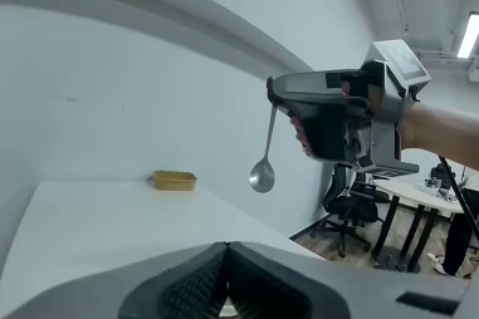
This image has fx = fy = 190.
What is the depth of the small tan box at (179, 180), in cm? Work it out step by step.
Actual span: about 15.8 cm
Opposite edges: (154, 180), (195, 180)
Span in the image = 195 - 154 = 41 px
Distance = focal length * actual span / span in the image = 190 * 15.8 / 41 = 73.2 cm
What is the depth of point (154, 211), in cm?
52.3
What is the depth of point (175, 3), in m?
0.682
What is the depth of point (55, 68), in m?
0.495
